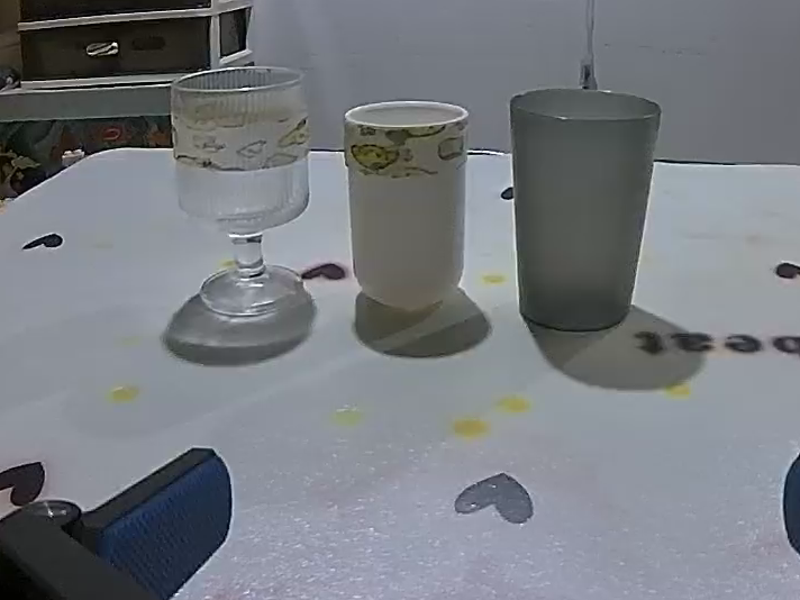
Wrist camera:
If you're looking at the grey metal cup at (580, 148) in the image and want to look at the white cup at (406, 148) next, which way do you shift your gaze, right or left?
Left.
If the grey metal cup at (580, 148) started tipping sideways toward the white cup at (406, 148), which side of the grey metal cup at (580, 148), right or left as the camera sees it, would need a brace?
Left.
